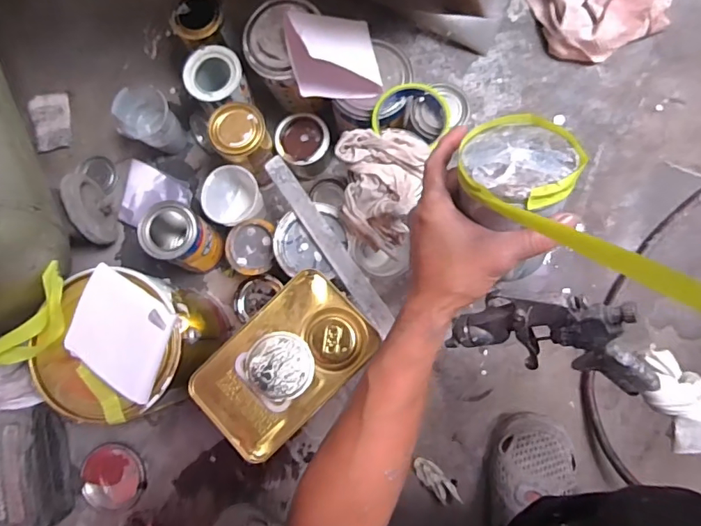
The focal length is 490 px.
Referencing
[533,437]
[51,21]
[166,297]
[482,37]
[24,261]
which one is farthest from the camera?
[51,21]

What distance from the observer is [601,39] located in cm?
72.4

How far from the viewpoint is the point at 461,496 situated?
0.665 meters

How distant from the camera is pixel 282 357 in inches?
17.69

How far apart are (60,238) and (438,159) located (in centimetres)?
39.3

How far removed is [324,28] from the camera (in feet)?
1.914

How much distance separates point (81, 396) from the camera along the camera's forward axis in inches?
20.07

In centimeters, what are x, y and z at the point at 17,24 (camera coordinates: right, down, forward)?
(-57.8, -41.4, 83.2)

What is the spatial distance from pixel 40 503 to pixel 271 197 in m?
0.527

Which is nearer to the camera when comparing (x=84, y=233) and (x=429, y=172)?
(x=429, y=172)

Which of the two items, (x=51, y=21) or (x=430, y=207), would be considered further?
(x=51, y=21)

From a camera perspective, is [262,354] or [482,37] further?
[482,37]

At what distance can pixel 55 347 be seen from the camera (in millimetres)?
514

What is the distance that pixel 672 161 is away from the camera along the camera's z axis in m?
0.717

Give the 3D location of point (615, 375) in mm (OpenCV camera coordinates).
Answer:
(224, 96, 422)

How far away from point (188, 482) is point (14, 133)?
1.680ft

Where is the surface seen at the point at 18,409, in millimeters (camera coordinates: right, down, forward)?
(-459, 202, 657)

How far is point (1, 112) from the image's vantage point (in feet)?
1.599

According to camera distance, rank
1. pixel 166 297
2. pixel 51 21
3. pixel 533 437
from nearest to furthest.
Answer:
pixel 166 297
pixel 533 437
pixel 51 21

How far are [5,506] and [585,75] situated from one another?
1.015 meters

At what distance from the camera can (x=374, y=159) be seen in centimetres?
57.0

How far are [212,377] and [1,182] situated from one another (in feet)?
0.846

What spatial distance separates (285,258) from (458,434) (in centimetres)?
34.6
